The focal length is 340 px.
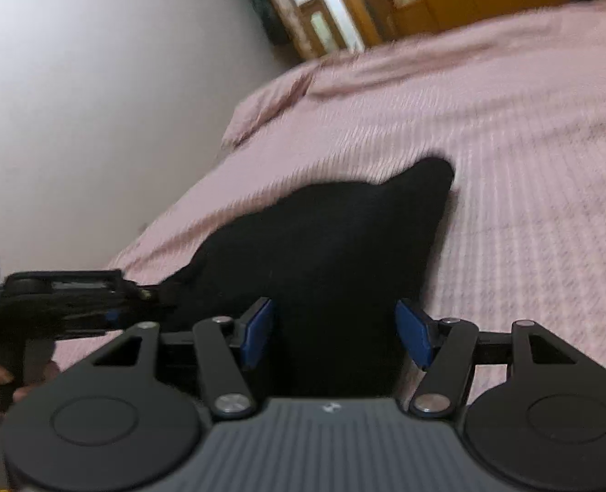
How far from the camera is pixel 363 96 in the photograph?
78.6cm

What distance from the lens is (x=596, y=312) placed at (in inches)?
4.95

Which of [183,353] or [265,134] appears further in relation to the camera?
[265,134]

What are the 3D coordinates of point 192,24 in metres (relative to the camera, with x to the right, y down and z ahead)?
(-0.803, -1.503, 1.894)

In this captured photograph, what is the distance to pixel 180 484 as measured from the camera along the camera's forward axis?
39 mm

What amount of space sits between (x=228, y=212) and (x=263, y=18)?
268.1cm

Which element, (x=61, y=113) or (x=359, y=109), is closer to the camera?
(x=359, y=109)

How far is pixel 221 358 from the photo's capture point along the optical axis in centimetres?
7.7

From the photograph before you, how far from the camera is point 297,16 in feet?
8.107

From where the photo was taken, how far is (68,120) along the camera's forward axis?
1247 millimetres

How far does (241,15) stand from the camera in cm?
231.1

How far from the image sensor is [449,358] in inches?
2.87

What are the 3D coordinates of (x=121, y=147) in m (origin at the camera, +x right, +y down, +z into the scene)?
(-0.945, -0.490, 1.519)

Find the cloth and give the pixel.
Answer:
(328,252)

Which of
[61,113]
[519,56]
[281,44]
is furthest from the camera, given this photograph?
[281,44]

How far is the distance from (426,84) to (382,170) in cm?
38.0

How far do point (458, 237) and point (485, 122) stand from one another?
204 millimetres

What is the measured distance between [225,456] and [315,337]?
0.334ft
